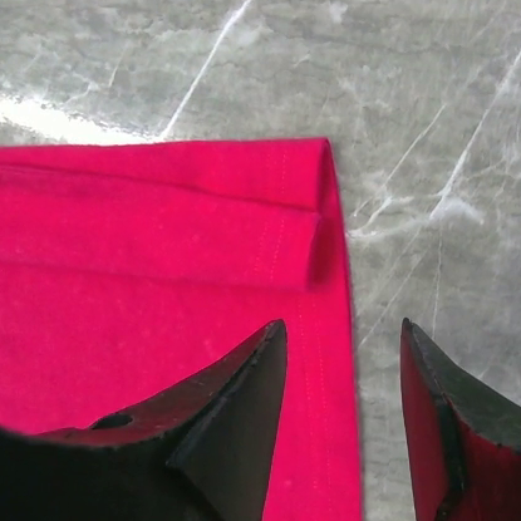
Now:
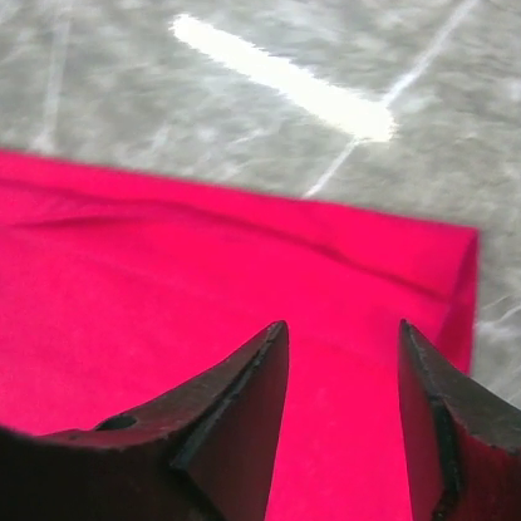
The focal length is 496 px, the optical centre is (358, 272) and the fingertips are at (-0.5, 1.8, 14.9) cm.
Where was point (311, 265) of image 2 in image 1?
[175, 203]
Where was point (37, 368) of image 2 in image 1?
out of view
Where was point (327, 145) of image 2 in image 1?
[168, 88]
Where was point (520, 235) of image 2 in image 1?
[367, 141]
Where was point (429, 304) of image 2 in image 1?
[297, 219]
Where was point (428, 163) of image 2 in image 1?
[270, 90]
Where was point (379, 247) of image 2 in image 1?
[240, 174]
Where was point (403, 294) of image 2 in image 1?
[272, 214]
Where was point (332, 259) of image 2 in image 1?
[194, 194]
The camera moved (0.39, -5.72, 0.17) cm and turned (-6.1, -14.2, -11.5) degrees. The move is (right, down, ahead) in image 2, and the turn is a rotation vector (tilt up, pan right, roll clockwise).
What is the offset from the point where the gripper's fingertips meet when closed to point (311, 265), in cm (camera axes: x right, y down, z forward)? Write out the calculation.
Same point in image 1: (175, 203)
Lens distortion: small
With the camera's turn undone = (175, 203) rotated by (6.1, 14.2, 11.5) degrees = (324, 131)
Shift in y = 131 - 265 = -134 px
Pixels from centre = 131 - 272 = -141 px
Depth = (focal length * move down - pixels from centre * move ahead) / shift = (496 * (-5.72) - (-141) * 0.17) / (-134) = (-2837.12 - (-23.97)) / (-134) = -2813.15 / (-134) = 21.0 cm
Right of the camera = (x - centre x) * depth / focal length = (311 - 358) * 21.0 / 496 = -2.0 cm
Down from the camera = (y - centre y) * depth / focal length = (265 - 272) * 21.0 / 496 = -0.3 cm
Offset = (right, down, depth) - fingertips = (-2.0, -0.3, 21.0) - (-0.5, 1.8, 14.9) = (-1.5, -2.1, 6.1) cm
Between the fingers? no
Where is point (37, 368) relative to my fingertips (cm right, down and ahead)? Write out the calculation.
Same point in image 1: out of view, so can't triangulate
Depth by eye ≈ 27.6 cm
Right of the camera ≈ -18.1 cm
Down from the camera ≈ 5.4 cm
Offset = (right, down, depth) - fingertips = (-18.1, 5.4, 27.6) - (-0.5, 1.8, 14.9) = (-17.6, 3.6, 12.7) cm
Between the fingers? no
